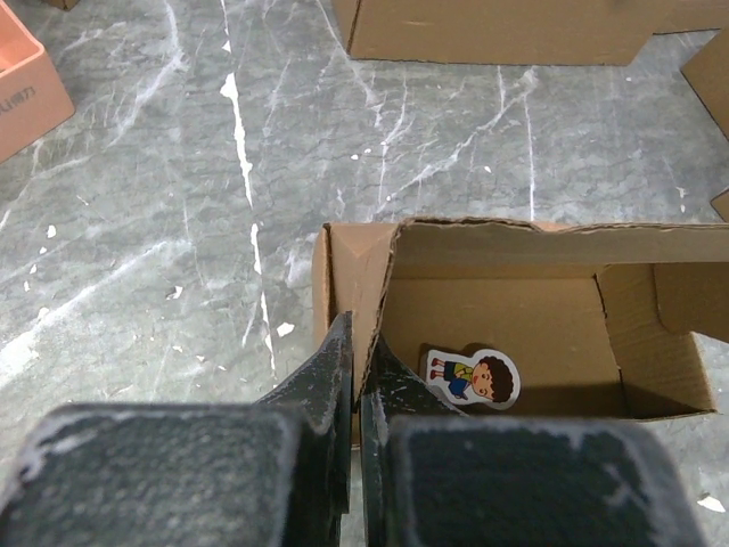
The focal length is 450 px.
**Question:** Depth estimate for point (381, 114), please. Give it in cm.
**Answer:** The depth is 30.4 centimeters.

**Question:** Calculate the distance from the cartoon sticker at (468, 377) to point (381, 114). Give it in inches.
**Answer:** Roughly 7.3 inches.

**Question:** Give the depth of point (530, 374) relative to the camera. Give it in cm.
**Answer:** 25.2 centimeters.

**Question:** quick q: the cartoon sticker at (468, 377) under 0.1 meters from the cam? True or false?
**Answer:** false

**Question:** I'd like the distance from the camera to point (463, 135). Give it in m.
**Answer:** 0.314 meters, roughly.

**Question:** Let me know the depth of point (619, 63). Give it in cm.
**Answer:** Approximately 38.3 centimeters.

